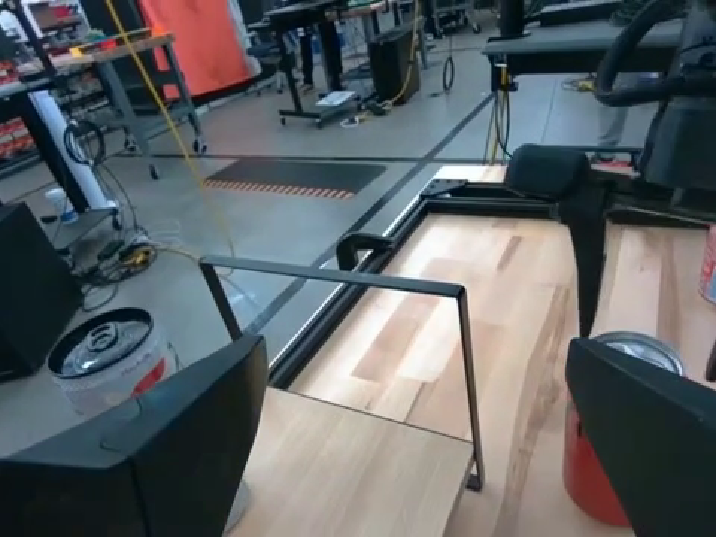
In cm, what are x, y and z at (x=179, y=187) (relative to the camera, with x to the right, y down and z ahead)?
(-138.5, -63.4, 381.0)

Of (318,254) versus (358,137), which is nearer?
(318,254)

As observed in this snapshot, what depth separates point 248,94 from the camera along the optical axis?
5.977 m

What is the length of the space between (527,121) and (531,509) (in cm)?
330.1

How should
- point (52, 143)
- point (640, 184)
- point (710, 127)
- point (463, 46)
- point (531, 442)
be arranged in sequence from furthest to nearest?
point (463, 46), point (52, 143), point (531, 442), point (640, 184), point (710, 127)

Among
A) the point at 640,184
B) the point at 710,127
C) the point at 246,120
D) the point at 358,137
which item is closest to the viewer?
the point at 710,127

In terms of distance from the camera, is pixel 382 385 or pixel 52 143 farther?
pixel 52 143

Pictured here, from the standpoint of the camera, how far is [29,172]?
14.304 ft

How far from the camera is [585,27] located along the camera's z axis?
0.986 meters

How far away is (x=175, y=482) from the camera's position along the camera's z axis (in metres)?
0.068

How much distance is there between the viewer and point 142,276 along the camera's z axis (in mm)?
2698

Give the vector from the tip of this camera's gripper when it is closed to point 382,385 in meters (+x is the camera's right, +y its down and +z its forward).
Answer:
(0.010, 0.092, 0.352)

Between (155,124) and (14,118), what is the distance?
5.337 ft

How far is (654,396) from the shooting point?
7.6 centimetres

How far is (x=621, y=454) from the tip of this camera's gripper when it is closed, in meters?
0.044

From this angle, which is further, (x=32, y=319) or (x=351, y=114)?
(x=351, y=114)

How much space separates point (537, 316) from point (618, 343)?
217 mm

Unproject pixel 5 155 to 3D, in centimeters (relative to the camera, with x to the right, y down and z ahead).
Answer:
(-319.7, -102.2, 446.0)

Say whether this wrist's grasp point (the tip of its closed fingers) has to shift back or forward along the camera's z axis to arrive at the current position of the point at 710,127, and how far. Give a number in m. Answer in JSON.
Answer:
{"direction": "forward", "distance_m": 0.067}

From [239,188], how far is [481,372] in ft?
10.824

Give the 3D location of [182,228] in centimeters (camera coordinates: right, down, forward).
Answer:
(-111.8, -25.3, 312.5)

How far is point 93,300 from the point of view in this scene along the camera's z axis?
259.6cm

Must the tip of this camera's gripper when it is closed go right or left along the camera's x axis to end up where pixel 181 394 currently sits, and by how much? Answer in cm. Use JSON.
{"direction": "left", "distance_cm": 4.1}

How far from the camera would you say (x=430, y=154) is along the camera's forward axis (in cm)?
338.0

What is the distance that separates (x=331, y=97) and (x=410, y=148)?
157.0 cm

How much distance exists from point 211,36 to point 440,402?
5702mm

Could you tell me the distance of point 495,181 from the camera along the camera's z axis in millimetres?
770
